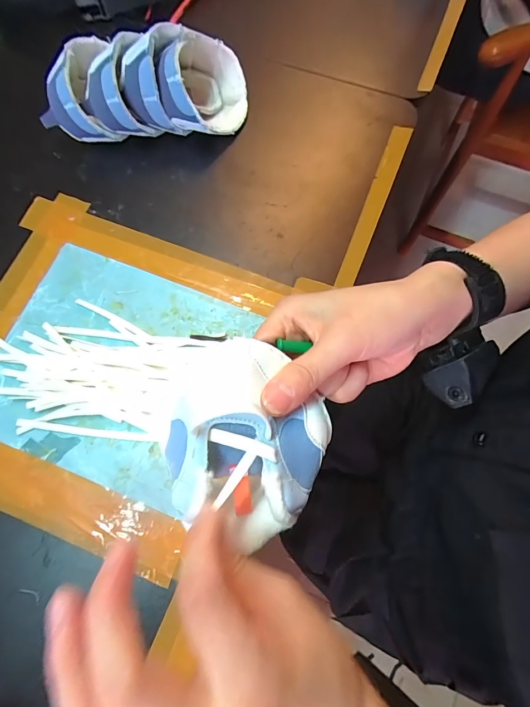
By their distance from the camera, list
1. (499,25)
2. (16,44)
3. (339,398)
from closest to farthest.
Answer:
1. (339,398)
2. (16,44)
3. (499,25)

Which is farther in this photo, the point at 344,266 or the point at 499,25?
the point at 499,25

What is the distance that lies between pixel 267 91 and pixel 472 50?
0.518 meters

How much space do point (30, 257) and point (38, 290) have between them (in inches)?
1.78

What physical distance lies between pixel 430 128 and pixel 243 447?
155.8 centimetres

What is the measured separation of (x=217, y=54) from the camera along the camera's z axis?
405 millimetres

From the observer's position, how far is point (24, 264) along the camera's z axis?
390 mm

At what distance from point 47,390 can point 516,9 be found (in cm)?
111.9

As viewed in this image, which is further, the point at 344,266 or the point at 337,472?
the point at 337,472

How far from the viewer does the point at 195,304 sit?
370mm

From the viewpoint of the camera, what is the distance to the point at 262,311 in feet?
1.187

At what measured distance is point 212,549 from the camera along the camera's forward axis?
0.147m

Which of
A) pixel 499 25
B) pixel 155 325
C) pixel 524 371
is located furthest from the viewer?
pixel 499 25

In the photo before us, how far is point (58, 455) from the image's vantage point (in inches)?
12.88

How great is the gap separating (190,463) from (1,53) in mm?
672

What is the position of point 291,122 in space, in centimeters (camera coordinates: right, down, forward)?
(3.2, -28.1, 43.3)

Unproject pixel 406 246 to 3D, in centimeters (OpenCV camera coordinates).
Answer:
(48.6, -36.7, 122.9)

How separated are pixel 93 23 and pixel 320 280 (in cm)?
50.4

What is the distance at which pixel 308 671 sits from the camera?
142 millimetres

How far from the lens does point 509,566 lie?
198 millimetres

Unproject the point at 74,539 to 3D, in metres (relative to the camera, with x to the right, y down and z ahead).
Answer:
(-0.164, 0.161, 0.308)

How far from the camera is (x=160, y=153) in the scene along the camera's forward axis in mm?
422

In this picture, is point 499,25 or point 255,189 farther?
point 499,25
